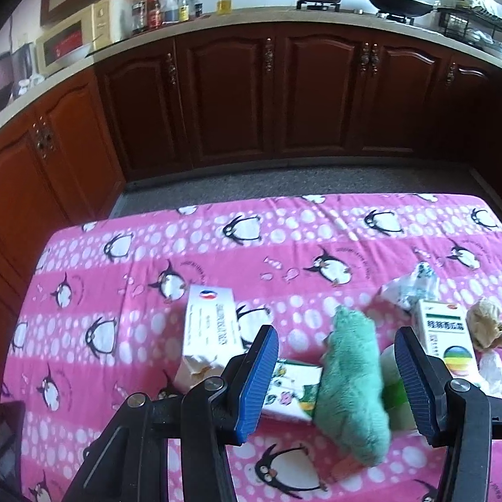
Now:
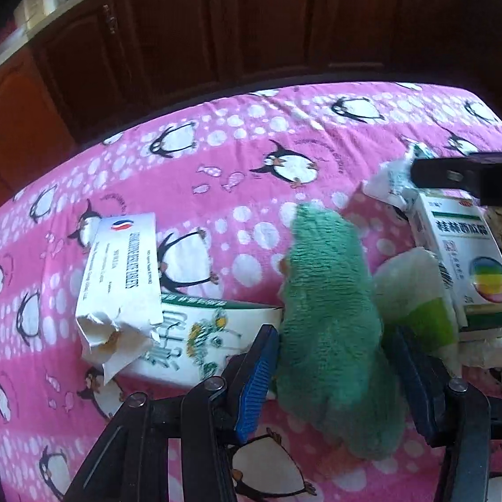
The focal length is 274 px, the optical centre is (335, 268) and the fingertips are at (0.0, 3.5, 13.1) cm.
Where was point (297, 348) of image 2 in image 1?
[329, 391]
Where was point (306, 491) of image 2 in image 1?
[320, 488]
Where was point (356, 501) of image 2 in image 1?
[353, 497]
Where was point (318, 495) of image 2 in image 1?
[328, 491]
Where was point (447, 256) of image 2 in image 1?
[430, 344]
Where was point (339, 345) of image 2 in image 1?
[355, 390]
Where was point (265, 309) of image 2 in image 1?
[310, 367]
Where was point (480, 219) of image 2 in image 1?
[460, 319]
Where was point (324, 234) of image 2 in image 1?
[353, 326]
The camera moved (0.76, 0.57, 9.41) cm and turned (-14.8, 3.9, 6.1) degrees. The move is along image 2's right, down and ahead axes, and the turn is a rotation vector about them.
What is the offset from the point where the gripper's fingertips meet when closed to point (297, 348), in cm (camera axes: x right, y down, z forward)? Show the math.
Same point in image 1: (329, 391)
Lens distortion: too large to triangulate
Depth: about 11.4 cm
Right of the camera: about -1.7 cm
Down from the camera: about 3.5 cm
From the fingertips = (right, down, depth) - fingertips = (-1.7, 3.5, 11.4) - (0.0, 3.5, 13.1) = (-1.7, 0.0, -1.7) cm
Would closing now pinch that exact spot? yes
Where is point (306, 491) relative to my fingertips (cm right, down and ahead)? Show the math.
Same point in image 1: (320, 488)
Lens distortion: too large to triangulate
Depth: about 11.6 cm
Right of the camera: about -1.6 cm
Down from the camera: about 12.6 cm
From the fingertips = (right, down, depth) - fingertips = (-1.6, 12.6, 11.6) - (0.0, 3.5, 13.1) = (-1.6, 9.1, -1.5) cm
Would closing now pinch that exact spot? no
